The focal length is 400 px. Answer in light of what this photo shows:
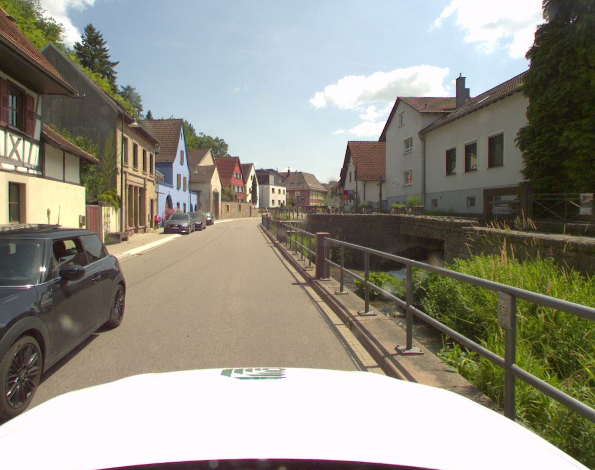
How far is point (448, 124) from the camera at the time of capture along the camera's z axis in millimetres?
28613

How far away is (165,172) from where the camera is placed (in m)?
39.3

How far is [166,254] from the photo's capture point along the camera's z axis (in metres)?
15.3

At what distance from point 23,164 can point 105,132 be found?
11.2 meters

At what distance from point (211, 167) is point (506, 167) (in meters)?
43.7

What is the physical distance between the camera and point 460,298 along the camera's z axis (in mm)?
7373

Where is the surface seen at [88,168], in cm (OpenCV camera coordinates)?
(-1041, -321, 1845)

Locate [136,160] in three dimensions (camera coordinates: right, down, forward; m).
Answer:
(-10.83, -4.89, 25.25)

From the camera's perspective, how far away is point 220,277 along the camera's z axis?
401 inches

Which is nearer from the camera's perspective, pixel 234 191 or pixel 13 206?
pixel 13 206

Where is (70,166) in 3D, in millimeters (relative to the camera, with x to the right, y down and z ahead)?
(-8642, -2542, 14010)

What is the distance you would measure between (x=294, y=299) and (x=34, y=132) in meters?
9.56

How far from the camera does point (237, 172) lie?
7559 centimetres

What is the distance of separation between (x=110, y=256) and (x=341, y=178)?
2013 inches

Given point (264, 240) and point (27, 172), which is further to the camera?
point (264, 240)

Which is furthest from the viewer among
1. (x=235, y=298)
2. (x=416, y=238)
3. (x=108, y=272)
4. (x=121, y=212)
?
(x=121, y=212)

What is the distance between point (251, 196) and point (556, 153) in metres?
64.2

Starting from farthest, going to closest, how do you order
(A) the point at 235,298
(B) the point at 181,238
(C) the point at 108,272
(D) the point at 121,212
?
(B) the point at 181,238 → (D) the point at 121,212 → (A) the point at 235,298 → (C) the point at 108,272

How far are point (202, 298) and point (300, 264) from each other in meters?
5.36

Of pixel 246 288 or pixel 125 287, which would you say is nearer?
pixel 125 287

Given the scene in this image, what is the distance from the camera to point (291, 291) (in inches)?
335

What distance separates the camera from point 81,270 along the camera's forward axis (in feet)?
13.4

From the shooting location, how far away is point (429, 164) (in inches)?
1246
